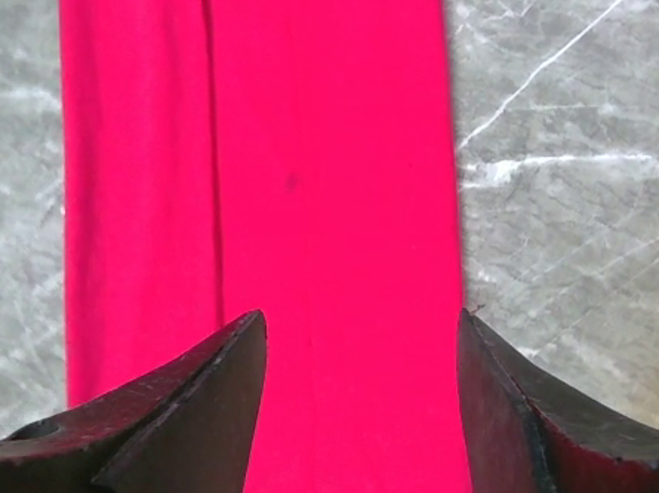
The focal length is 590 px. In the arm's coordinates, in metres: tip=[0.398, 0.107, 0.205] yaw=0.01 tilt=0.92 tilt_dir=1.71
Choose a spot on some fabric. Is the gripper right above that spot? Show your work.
Fabric: at (259, 132)
Where the gripper would land: (427, 296)
Error right in the image ≈ -0.098 m
Error up in the image ≈ 0.097 m
Image right, in the arm's axes = (cos(yaw), sin(yaw)) = (cos(0.01), sin(0.01)) = (1.000, 0.010)
Image up, in the arm's axes = (-sin(yaw), cos(yaw)) = (-0.010, 1.000)
Move = error right * image right + error up * image up = -0.098 * (1.000, 0.010) + 0.097 * (-0.010, 1.000) = (-0.099, 0.096) m
Goal = tip + move = (0.398, 0.107) + (-0.099, 0.096) = (0.299, 0.203) m
Length of the move = sqrt((-0.099)^2 + 0.096^2) = 0.138 m
Lined up (within 0.02 m)? 0.138 >= 0.02, so no
